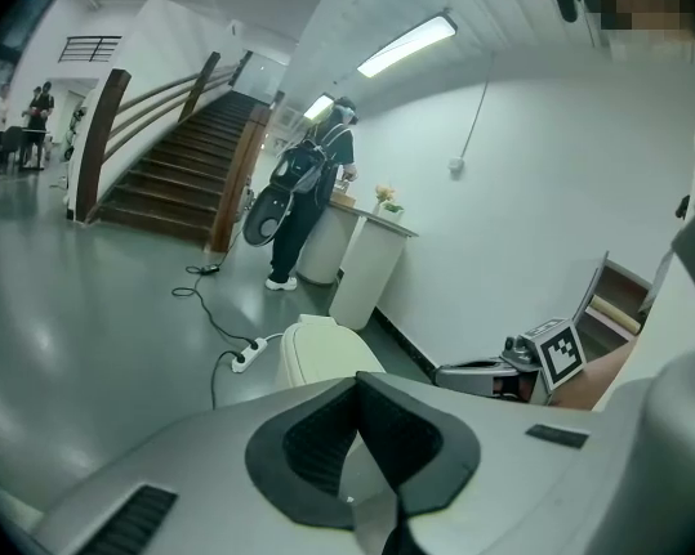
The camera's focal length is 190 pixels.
Q1. quick check: point column 304, row 344 or point column 329, row 286 closer to cam?
A1. point column 304, row 344

Q2. Give me the direct distance from point column 329, row 286 to point column 304, row 344. Measure in m.
A2. around 1.50 m

Q3. Compute the depth of point column 263, row 174 in camera coordinates. Measure in m.
A3. around 5.14 m

Q4. Need to know the nearer one: point column 259, row 325 or point column 223, row 339.
A4. point column 223, row 339

Q5. Using depth, how far is point column 263, row 174 from point column 442, row 213? Measure in m.
A5. around 5.63 m

Q6. So how far away from us is point column 264, row 117 in this picture? Measure in m.
A6. around 1.29 m

Q7. Checking: how far is point column 442, row 213 from my camera right now? Measure in m.
A7. around 1.27 m

Q8. Distance, point column 223, row 339 to point column 259, row 325? Measure in m.
A8. around 0.23 m

